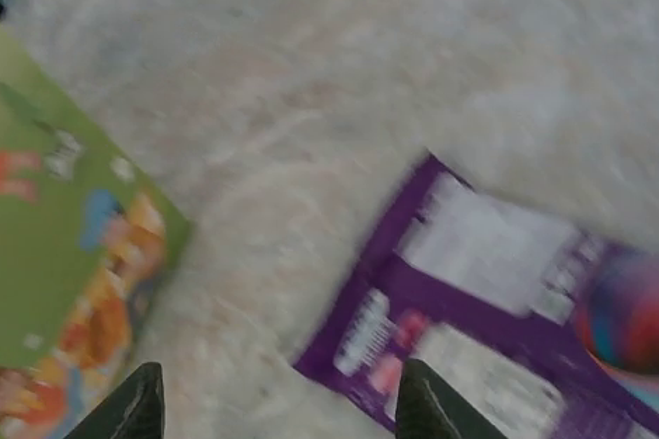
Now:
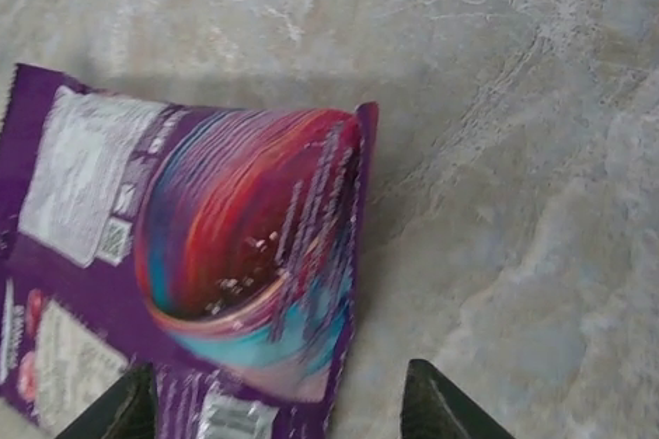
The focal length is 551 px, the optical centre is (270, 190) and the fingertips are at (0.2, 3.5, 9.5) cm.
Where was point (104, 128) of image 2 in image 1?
[527, 227]
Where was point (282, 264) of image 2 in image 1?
out of view
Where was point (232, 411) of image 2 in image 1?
out of view
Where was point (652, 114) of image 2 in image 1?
out of view
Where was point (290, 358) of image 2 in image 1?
out of view
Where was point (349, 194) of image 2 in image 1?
out of view
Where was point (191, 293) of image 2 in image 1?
[639, 358]
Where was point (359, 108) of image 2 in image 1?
out of view
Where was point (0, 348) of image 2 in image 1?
[345, 345]
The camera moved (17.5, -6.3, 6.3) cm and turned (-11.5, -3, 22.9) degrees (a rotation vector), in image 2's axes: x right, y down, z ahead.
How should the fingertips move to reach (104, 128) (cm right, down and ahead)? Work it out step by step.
Same point in image 1: (527, 227)
Lens distortion: small
Without the rotation = (527, 227) rotated by (11.5, 3, -22.9) degrees = (541, 3)
Parallax in x = 541 - 104 = 437 px
Pixels from centre = 541 - 270 = 271 px
Depth = (focal length · move right - pixels from centre · move ahead) / parallax = (551 · 17.5 - 271 · 6.3) / 437 = (9642.5 - 1707.3) / 437 = 7935.2 / 437 = 18.2 cm
Right of the camera = (x - centre x) · depth / focal length = (104 - 270) · 18.2 / 551 = -5.5 cm
Down from the camera = (y - centre y) · depth / focal length = (128 - 190) · 18.2 / 551 = -2.0 cm
Offset = (right, down, depth) - fingertips = (-5.5, -2.0, 18.2) - (0.2, 3.5, 9.5) = (-5.7, -5.5, 8.7) cm
Between the fingers? no
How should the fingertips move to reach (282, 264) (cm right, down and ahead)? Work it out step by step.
Same point in image 1: out of view, so can't triangulate
Depth by eye ≈ 13.1 cm
Right of the camera = (x - centre x) · depth / focal length = (282 - 270) · 13.1 / 551 = 0.3 cm
Down from the camera = (y - centre y) · depth / focal length = (264 - 190) · 13.1 / 551 = 1.8 cm
Offset = (right, down, depth) - fingertips = (0.3, 1.8, 13.1) - (0.2, 3.5, 9.5) = (0.1, -1.7, 3.6) cm
Between the fingers? no
